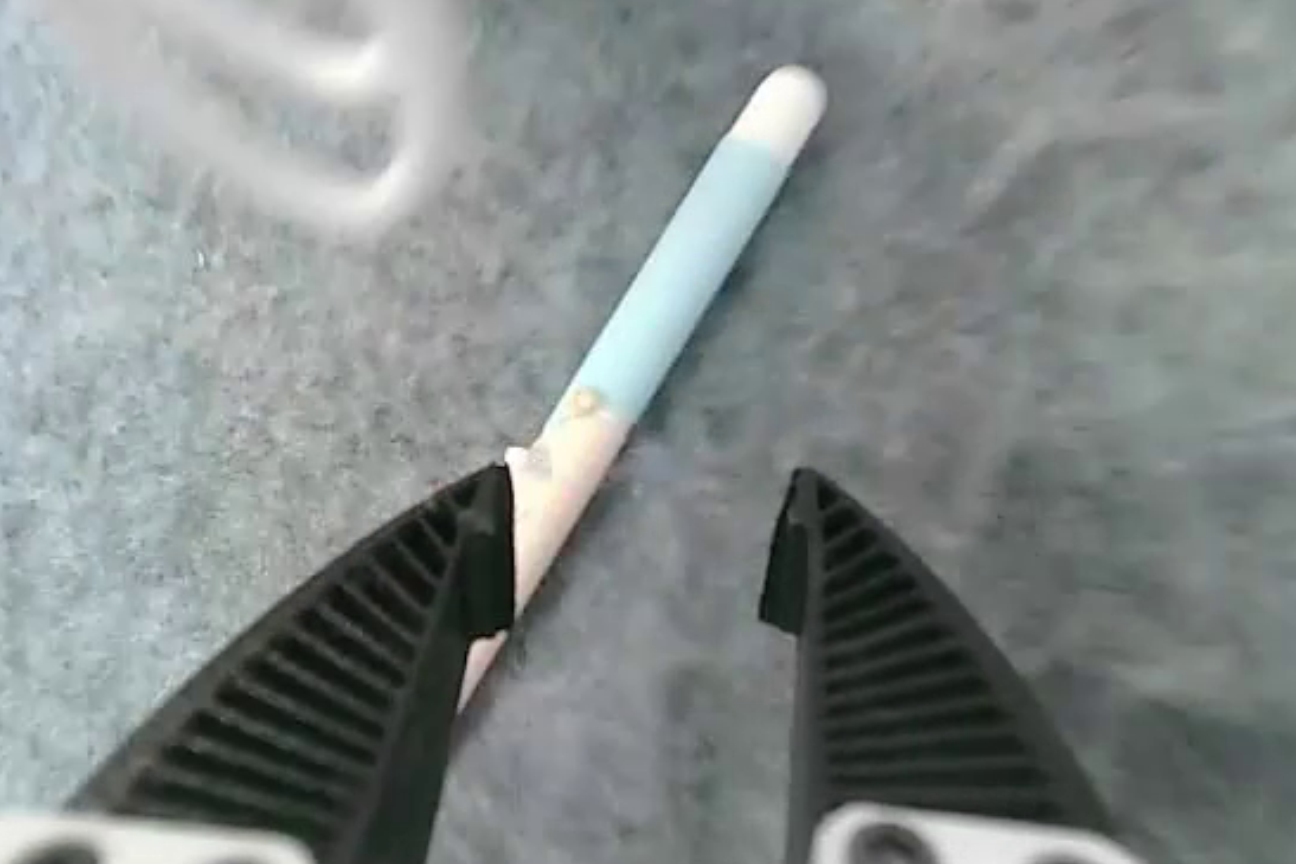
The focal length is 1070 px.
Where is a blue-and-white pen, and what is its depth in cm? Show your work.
Pixel: (557, 472)
Opposite edges: (614, 312), (679, 352)
Size in pixels = sqrt((679 - 614)**2 + (352 - 312)**2) = 76 px
Real size ~ 1.2 cm
Depth = focal length * real size / size in pixels = 1070 * 1.2 / 76 = 16.9 cm
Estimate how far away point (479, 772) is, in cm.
16.7
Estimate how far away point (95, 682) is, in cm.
20.2
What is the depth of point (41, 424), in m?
0.231
